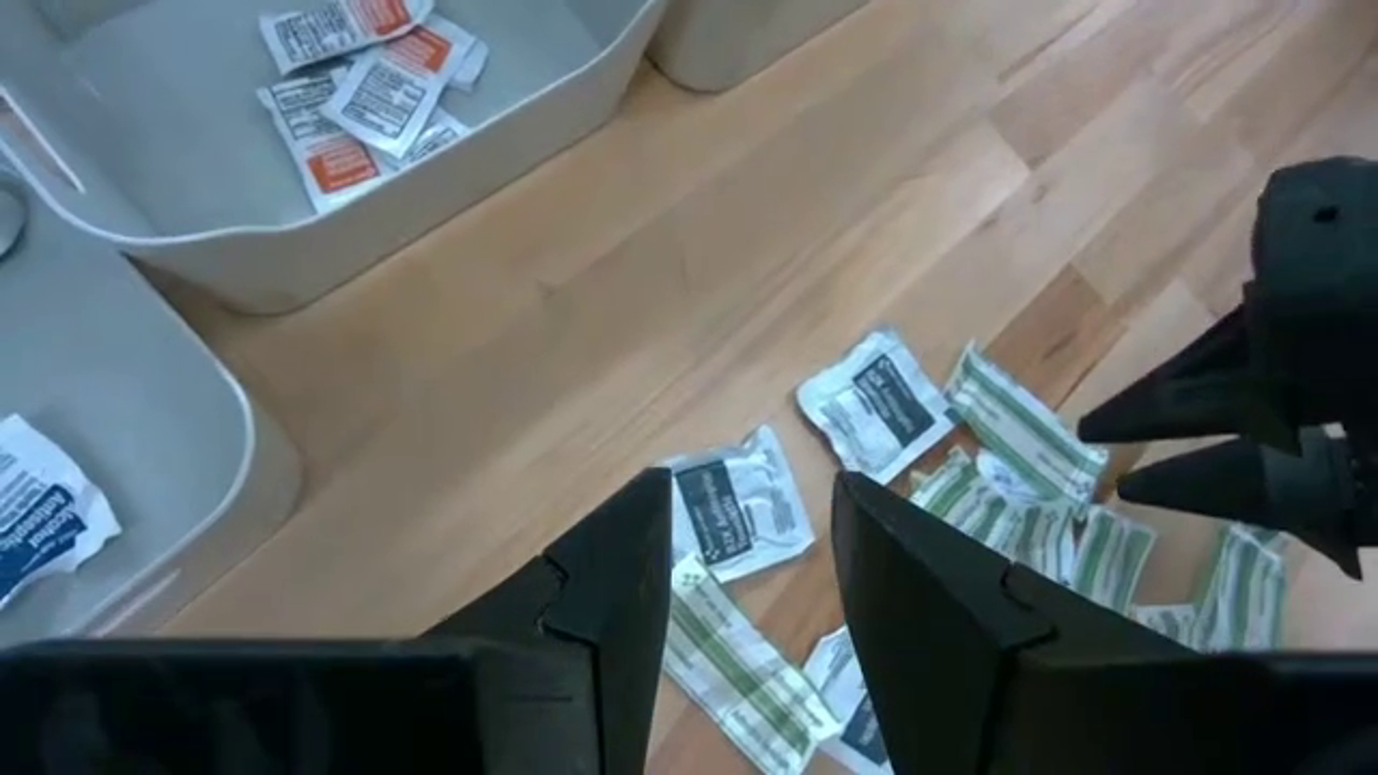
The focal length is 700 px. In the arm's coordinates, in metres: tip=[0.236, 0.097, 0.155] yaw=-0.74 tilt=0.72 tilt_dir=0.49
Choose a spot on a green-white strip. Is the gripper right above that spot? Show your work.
Green-white strip: pixel (724, 664)
Going straight down, the gripper lands at: (606, 578)
Offset right in the picture ≈ 0.043 m
Offset up in the picture ≈ -0.030 m
Picture right, in the arm's axes = (cos(yaw), sin(yaw)) = (cos(-0.74), sin(-0.74)) = (0.738, -0.674)
Picture up, in the arm's axes = (-sin(yaw), cos(yaw)) = (0.674, 0.738)
Move = offset right * picture right + offset up * picture up = 0.043 * (0.738, -0.674) + (-0.030) * (0.674, 0.738) = (0.012, -0.051) m
Goal = tip + move = (0.236, 0.097) + (0.012, -0.051) = (0.248, 0.046) m
Length of the move = sqrt(0.012^2 + (-0.051)^2) = 0.052 m
Lined up (within 0.02 m)? 0.052 >= 0.02, so no
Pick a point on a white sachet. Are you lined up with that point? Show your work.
White sachet: pixel (743, 526)
Going straight down, the gripper lands at: (606, 578)
Offset right in the picture ≈ 0.051 m
Offset up in the picture ≈ 0.020 m
Picture right, in the arm's axes = (cos(yaw), sin(yaw)) = (cos(-0.74), sin(-0.74)) = (0.738, -0.674)
Picture up, in the arm's axes = (-sin(yaw), cos(yaw)) = (0.674, 0.738)
Move = offset right * picture right + offset up * picture up = 0.051 * (0.738, -0.674) + 0.020 * (0.674, 0.738) = (0.051, -0.020) m
Goal = tip + move = (0.236, 0.097) + (0.051, -0.020) = (0.287, 0.077) m
Length of the move = sqrt(0.051^2 + (-0.020)^2) = 0.055 m
Lined up (within 0.02 m)? 0.055 >= 0.02, so no
